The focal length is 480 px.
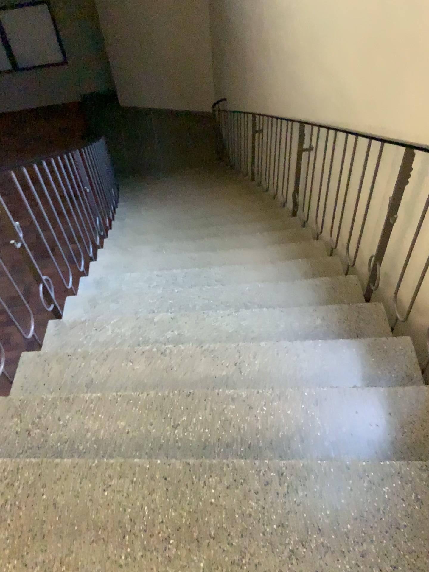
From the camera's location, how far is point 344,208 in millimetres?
2795

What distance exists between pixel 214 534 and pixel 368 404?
0.69 m

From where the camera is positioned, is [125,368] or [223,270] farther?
[223,270]

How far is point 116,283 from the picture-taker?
2.83 meters

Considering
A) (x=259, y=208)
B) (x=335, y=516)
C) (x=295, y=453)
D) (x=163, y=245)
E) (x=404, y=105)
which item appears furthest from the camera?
(x=259, y=208)

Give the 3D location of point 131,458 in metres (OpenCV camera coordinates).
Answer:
(-0.25, 0.55, 1.47)

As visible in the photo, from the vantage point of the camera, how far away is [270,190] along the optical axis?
486 cm

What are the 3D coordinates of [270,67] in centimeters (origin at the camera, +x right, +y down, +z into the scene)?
(52, -194, 434)

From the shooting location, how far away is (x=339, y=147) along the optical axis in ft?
9.53

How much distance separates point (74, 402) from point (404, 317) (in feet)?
4.64

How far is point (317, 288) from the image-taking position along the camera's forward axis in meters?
2.63

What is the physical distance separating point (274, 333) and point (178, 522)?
42.3 inches

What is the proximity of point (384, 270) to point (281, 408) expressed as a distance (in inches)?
39.7

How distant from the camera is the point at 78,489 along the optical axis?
131cm

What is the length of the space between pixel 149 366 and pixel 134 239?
1948 mm

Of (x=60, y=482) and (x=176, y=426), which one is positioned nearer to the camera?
(x=60, y=482)

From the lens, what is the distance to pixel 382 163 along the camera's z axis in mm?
2223

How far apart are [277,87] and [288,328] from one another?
2.82 meters

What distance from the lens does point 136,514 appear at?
49.7 inches

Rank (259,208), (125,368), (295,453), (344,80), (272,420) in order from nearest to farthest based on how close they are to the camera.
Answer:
(295,453) → (272,420) → (125,368) → (344,80) → (259,208)

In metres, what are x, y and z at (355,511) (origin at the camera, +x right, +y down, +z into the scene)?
(0.37, 0.60, 1.23)

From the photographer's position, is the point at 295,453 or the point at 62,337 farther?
the point at 62,337

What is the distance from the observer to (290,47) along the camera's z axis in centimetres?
372
